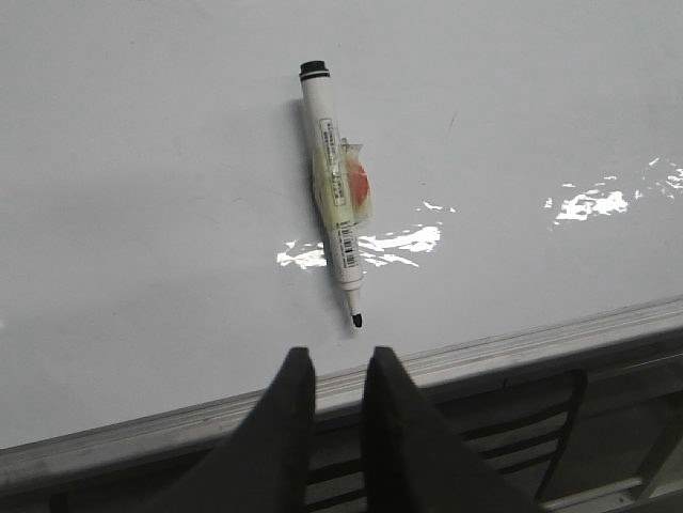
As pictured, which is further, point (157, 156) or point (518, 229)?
point (518, 229)

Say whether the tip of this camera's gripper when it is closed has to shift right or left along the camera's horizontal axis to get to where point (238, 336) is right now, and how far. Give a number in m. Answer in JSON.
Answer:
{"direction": "left", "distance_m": 0.055}

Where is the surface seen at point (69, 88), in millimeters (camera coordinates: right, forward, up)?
(-135, 263, 73)

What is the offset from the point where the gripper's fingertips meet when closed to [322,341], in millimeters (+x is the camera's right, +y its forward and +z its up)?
(-10, 172, -25)

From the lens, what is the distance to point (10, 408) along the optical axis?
26.1cm

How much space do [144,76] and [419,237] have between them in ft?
0.55

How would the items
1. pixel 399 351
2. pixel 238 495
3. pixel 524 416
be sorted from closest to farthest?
pixel 238 495 → pixel 399 351 → pixel 524 416

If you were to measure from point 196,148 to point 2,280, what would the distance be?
11.3cm

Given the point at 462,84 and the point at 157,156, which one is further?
the point at 462,84

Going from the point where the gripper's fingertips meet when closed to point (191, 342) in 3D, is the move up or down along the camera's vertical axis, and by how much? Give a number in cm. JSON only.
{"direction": "down", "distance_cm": 2.3}

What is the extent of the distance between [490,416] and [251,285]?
0.24m

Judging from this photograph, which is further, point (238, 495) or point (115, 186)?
point (115, 186)

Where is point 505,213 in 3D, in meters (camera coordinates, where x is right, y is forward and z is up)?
(0.094, 0.305, 0.013)

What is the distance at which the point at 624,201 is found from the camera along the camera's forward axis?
1.044ft

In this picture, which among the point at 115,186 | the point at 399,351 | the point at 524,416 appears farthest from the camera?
the point at 524,416

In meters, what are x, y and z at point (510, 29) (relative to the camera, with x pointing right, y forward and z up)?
(0.096, 0.303, 0.117)

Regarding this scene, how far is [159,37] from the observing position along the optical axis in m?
0.27

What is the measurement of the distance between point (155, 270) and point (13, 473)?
117mm

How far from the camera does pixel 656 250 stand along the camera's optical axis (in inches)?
12.71

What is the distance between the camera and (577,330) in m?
0.31

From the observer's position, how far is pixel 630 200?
31.9 centimetres

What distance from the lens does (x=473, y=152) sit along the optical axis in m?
0.30

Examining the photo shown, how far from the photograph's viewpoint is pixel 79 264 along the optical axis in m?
0.27

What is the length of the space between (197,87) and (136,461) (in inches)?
7.58

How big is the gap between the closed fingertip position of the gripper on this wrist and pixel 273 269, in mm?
171

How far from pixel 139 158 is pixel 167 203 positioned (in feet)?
0.09

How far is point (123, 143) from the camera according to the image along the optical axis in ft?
0.88
